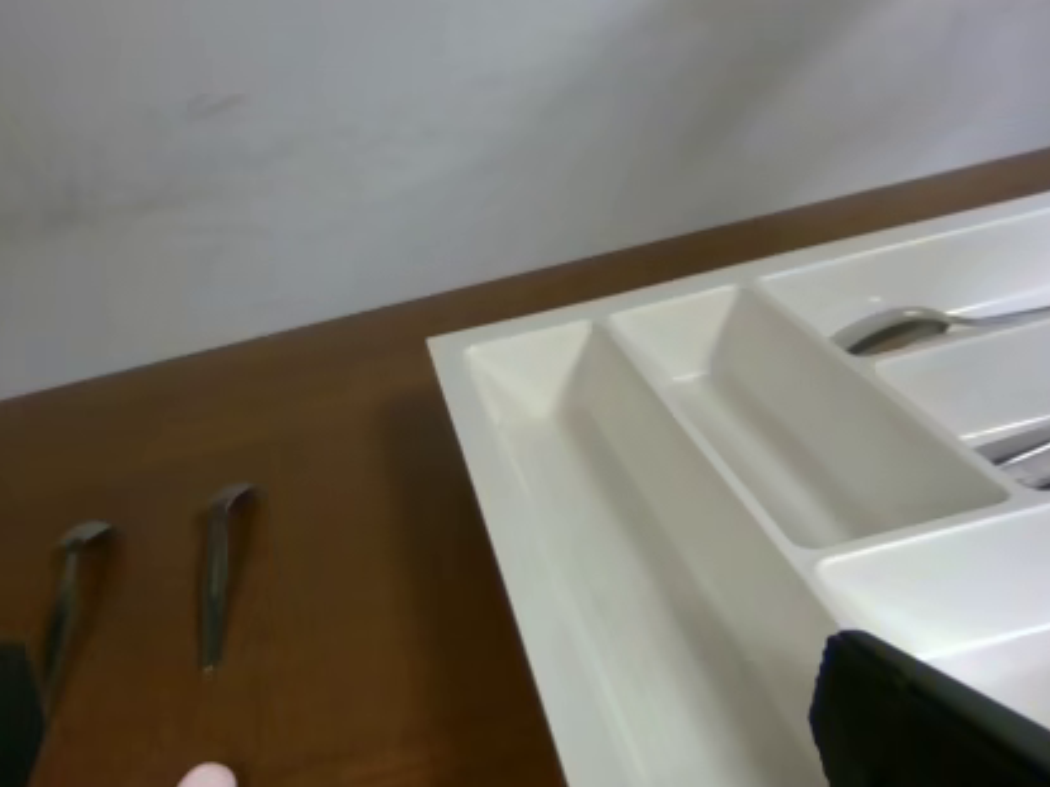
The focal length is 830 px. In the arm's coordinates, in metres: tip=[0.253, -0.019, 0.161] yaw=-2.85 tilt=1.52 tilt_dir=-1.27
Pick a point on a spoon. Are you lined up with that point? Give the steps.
Spoon: at (894, 327)
Going straight down, the gripper lands: below the image
Gap right in the image ≈ 0.229 m
Gap up in the image ≈ 0.347 m
Image right, in the arm's axes = (cos(yaw), sin(yaw)) = (cos(-2.85), sin(-2.85)) = (-0.958, -0.287)
Image up, in the arm's axes = (-sin(yaw), cos(yaw)) = (0.287, -0.958)
Move = gap right × image right + gap up × image up = 0.229 × (-0.958, -0.287) + 0.347 × (0.287, -0.958) = (-0.120, -0.398) m
Goal = tip + move = (0.253, -0.019) + (-0.120, -0.398) = (0.133, -0.417) m
Length of the move = √((-0.120)² + (-0.398)²) = 0.416 m
Lined up (within 0.02 m)? 0.416 ≥ 0.02, so no
